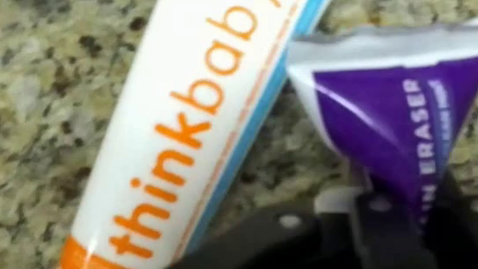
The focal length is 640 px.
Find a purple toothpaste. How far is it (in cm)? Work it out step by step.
Location: (395, 116)
Edges: (297, 41), (467, 117)
Span in pixels = sqrt((467 - 297)^2 + (117 - 41)^2) = 186 px
True span ≈ 3.9 cm
Depth = focal length * true span / span in pixels = 640 * 3.9 / 186 = 13.4 cm
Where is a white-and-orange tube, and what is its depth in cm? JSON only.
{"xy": [195, 77], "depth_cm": 17.2}
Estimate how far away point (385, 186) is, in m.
0.136
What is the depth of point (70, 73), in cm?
19.0
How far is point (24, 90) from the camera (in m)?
0.190
